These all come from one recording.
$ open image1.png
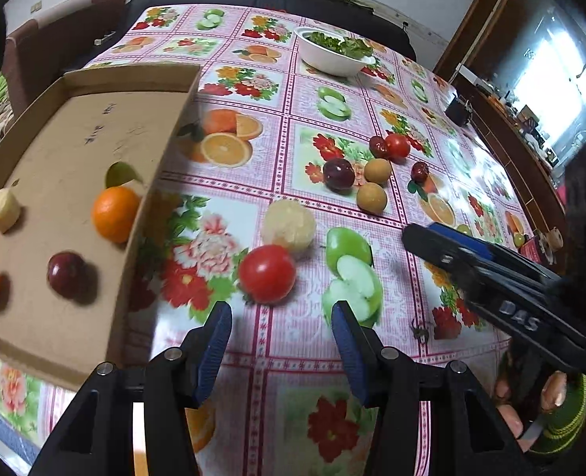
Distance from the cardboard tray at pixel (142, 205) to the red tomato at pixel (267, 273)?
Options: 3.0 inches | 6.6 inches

3.0 inches

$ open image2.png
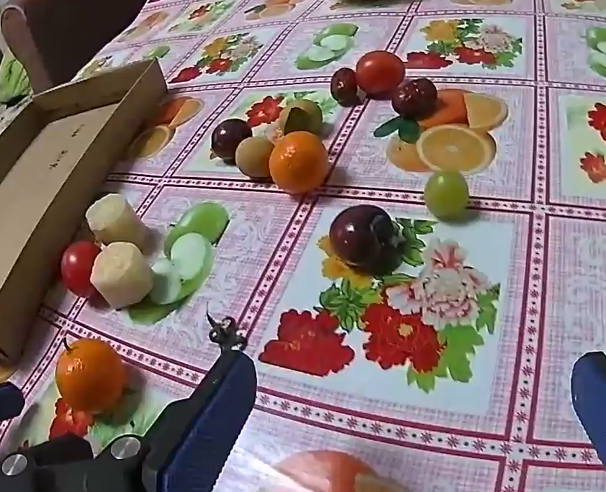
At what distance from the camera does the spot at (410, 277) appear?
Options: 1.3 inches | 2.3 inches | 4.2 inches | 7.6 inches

7.6 inches

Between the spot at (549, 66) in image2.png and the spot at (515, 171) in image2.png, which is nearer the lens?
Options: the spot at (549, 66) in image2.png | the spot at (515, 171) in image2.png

the spot at (515, 171) in image2.png

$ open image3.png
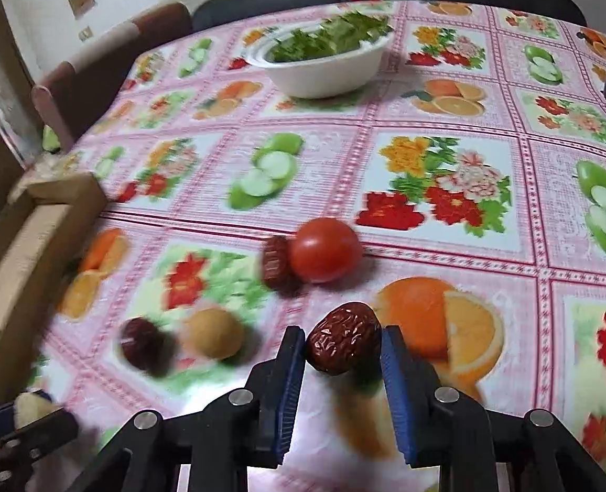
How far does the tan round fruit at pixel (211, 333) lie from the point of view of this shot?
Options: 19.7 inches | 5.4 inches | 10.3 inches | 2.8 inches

5.4 inches

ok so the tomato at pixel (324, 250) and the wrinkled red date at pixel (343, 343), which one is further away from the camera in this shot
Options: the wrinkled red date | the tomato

the tomato

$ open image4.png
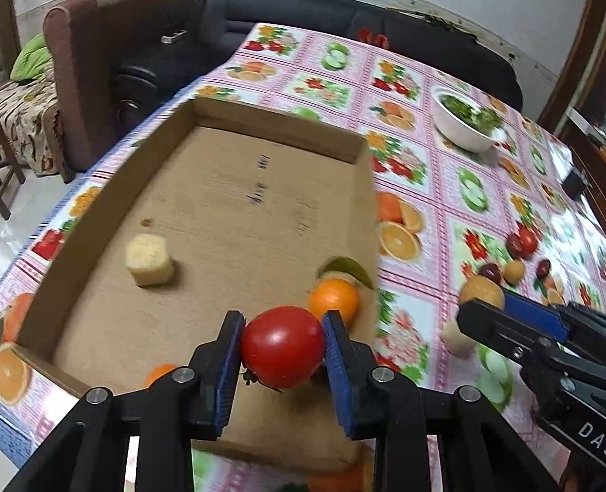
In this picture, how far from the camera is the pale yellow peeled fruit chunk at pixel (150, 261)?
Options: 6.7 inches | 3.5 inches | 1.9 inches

6.7 inches

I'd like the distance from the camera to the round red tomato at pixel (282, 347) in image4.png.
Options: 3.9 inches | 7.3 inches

3.9 inches

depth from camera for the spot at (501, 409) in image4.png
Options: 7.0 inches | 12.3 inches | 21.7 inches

7.0 inches

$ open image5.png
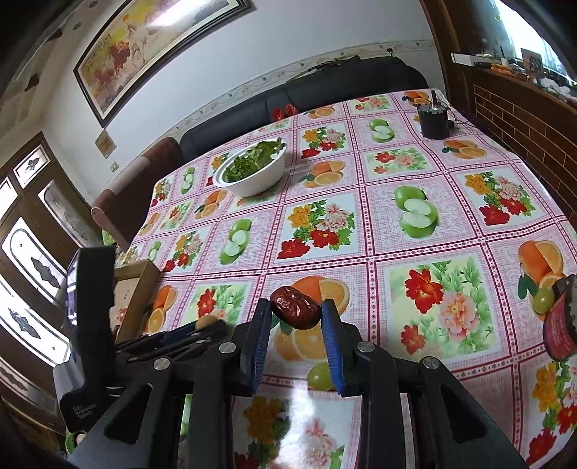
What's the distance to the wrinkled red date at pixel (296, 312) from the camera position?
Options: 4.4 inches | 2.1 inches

4.4 inches

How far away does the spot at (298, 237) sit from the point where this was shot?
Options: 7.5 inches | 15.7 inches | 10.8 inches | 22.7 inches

10.8 inches

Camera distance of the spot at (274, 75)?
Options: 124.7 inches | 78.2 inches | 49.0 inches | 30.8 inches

49.0 inches

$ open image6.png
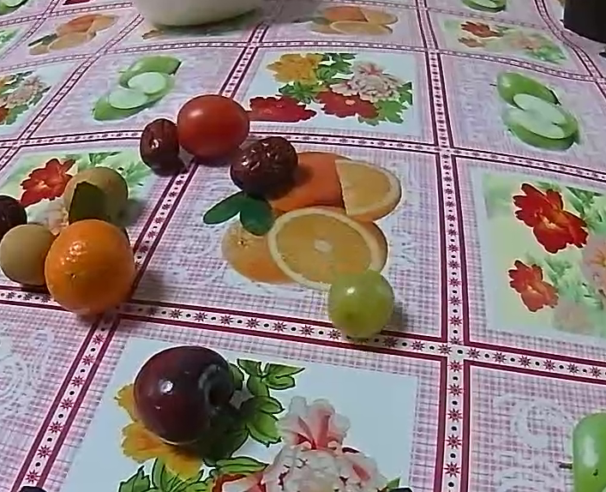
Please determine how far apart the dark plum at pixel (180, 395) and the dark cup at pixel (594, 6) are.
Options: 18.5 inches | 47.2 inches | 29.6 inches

18.5 inches

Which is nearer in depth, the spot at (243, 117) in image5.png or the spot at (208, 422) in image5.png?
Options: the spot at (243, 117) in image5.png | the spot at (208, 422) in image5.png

the spot at (208, 422) in image5.png

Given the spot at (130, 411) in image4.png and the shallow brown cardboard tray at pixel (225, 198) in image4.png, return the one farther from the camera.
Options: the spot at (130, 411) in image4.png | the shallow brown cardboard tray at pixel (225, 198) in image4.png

the shallow brown cardboard tray at pixel (225, 198) in image4.png

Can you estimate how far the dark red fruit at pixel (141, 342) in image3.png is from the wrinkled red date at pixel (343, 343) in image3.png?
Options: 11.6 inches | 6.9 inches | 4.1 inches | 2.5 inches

4.1 inches

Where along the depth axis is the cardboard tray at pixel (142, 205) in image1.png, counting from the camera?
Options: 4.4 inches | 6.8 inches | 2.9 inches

4.4 inches

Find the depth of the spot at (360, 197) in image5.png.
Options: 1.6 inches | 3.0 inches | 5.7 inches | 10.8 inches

10.8 inches

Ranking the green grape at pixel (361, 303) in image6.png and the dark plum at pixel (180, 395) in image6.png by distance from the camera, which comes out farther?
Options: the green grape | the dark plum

the green grape

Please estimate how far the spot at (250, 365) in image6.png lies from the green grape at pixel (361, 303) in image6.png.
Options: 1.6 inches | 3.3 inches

1.6 inches

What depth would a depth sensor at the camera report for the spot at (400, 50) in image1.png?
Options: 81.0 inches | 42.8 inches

42.8 inches

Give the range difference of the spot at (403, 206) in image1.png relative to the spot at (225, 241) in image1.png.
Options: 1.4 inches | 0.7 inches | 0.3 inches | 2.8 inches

2.8 inches

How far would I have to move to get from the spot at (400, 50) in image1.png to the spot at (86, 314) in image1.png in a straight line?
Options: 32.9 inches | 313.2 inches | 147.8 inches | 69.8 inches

69.8 inches

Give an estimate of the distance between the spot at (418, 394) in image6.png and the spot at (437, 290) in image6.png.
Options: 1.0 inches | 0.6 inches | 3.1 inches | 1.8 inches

1.8 inches

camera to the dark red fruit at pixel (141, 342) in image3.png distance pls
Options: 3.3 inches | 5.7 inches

5.7 inches

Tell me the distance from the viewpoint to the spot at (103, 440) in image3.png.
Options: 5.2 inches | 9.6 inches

5.2 inches

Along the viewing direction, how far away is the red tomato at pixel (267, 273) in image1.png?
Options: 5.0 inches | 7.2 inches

5.0 inches

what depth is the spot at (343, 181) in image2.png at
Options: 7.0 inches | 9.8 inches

9.8 inches

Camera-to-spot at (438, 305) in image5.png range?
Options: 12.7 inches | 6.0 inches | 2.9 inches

6.0 inches

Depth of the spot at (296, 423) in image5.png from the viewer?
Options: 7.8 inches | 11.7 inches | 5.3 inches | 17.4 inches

5.3 inches

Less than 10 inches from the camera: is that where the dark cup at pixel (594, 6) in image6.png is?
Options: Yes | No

No

